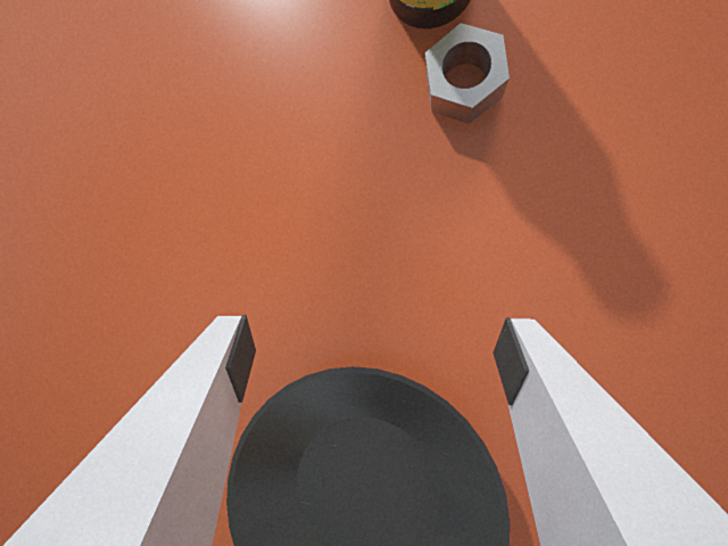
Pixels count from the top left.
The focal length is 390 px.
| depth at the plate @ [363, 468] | 21 cm |
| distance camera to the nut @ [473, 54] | 20 cm |
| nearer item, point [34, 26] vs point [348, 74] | point [348, 74] |
